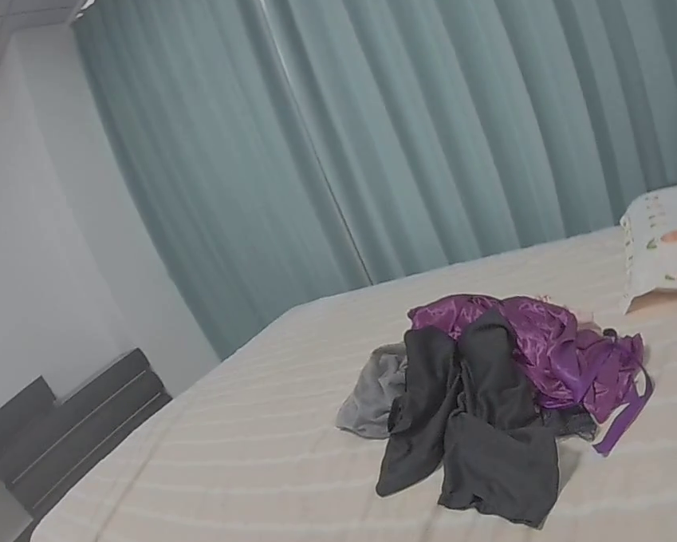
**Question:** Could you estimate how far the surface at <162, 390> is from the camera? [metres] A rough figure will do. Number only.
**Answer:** 2.9

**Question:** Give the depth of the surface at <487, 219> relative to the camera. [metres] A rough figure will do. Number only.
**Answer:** 1.7

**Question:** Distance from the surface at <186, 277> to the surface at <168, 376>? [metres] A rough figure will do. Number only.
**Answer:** 0.7

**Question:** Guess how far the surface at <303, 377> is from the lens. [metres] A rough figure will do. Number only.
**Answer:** 1.1

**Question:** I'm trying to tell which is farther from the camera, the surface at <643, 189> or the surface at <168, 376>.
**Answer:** surface at <168, 376>

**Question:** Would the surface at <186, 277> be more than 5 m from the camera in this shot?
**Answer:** Nope

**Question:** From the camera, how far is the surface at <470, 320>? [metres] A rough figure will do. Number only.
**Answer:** 0.7

